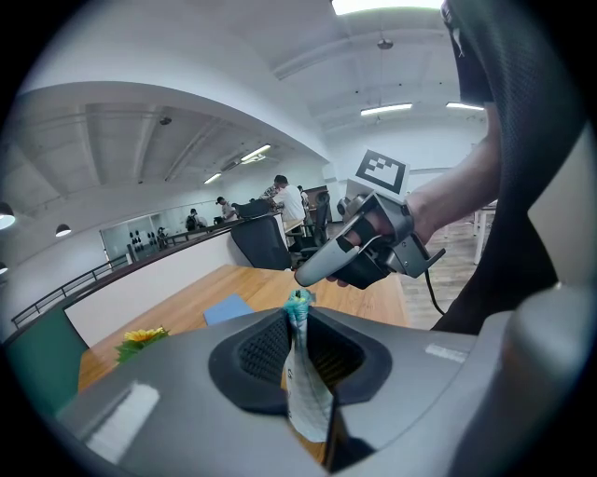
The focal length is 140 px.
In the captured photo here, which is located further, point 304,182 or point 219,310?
point 304,182

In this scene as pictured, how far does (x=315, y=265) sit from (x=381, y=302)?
35.5 centimetres

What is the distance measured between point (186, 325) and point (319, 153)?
382.3 cm

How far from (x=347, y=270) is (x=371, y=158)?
0.470 ft

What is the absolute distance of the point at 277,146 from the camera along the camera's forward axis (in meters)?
4.055

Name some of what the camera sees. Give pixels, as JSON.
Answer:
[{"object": "pale fabric", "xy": [304, 392]}]

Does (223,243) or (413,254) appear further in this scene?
(223,243)

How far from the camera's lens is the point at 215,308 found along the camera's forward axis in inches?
17.85

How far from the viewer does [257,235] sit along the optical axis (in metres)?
1.087

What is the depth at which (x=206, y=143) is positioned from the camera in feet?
10.076

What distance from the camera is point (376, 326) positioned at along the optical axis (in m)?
0.067

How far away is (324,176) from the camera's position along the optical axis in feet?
14.393

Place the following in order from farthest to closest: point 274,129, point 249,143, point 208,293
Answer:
point 249,143 → point 274,129 → point 208,293

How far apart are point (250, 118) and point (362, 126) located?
3811mm

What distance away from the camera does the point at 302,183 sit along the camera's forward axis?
186.01 inches

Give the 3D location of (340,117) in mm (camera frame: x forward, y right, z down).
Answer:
(3150, 1166, -3374)

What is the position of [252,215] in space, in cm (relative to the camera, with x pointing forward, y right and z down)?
(105.1, -35.6, -17.1)

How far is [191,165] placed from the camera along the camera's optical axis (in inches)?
155.51
